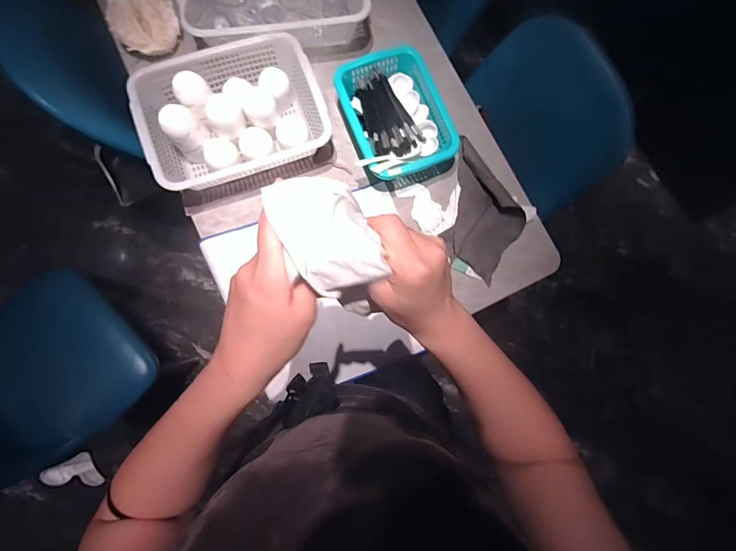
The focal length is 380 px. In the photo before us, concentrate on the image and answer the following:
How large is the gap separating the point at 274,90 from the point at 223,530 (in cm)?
80.5

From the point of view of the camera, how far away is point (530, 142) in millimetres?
1100

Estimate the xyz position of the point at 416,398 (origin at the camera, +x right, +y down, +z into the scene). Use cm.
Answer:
(9.9, 24.9, 77.7)

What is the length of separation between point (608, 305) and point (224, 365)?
5.451 ft

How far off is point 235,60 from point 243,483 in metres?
0.84

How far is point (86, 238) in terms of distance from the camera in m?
1.47

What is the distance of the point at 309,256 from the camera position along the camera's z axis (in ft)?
0.88

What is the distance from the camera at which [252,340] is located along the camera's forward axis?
28.8cm

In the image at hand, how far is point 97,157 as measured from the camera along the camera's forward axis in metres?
1.51

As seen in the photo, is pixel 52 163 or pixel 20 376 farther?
pixel 52 163

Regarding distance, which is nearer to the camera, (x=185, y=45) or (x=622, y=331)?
(x=185, y=45)

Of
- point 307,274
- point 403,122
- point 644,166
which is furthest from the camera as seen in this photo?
point 644,166

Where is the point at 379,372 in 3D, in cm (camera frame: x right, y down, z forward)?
(2.3, 20.0, 79.1)

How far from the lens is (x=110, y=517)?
337 millimetres

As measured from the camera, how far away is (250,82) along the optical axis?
0.83m

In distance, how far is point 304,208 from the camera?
0.28 metres

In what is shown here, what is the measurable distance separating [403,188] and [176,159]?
1.592 feet

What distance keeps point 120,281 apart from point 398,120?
1268 mm

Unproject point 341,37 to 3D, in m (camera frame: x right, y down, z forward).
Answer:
(-0.061, -0.552, 0.885)

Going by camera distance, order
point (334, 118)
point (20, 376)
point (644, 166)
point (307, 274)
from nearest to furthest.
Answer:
point (307, 274) < point (334, 118) < point (20, 376) < point (644, 166)

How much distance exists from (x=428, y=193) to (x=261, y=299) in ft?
2.04

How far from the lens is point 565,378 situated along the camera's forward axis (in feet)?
5.16

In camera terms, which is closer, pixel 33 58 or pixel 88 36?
pixel 33 58
